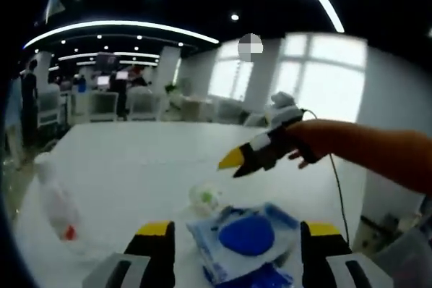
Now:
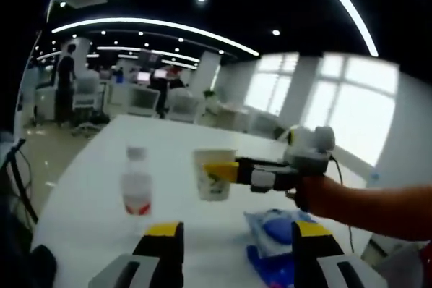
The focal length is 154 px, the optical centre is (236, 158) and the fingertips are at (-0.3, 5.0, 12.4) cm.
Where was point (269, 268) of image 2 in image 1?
out of view
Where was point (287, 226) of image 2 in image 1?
[252, 231]
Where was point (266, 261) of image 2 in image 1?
[226, 285]
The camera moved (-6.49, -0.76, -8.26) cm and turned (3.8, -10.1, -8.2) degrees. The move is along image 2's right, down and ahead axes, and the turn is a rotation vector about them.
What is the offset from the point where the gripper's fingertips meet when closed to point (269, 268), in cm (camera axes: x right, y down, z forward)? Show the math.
In image 1: out of view, so can't triangulate
Estimated depth: about 23.1 cm
Right of the camera: about 6.1 cm
Down from the camera: about 20.7 cm
Offset = (right, down, depth) - fingertips = (6.1, 20.7, 23.1) - (-0.3, 5.0, 12.4) = (6.4, 15.7, 10.7) cm
Would closing now pinch that exact spot? no
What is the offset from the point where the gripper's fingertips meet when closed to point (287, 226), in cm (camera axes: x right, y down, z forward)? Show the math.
In image 1: (252, 231)
Lens distortion: too large to triangulate
Estimated depth: about 31.0 cm
Right of the camera: about 11.5 cm
Down from the camera: about 15.5 cm
Offset = (right, down, depth) - fingertips = (11.5, 15.5, 31.0) - (-0.3, 5.0, 12.4) = (11.8, 10.5, 18.6) cm
Would closing now pinch that exact spot? no
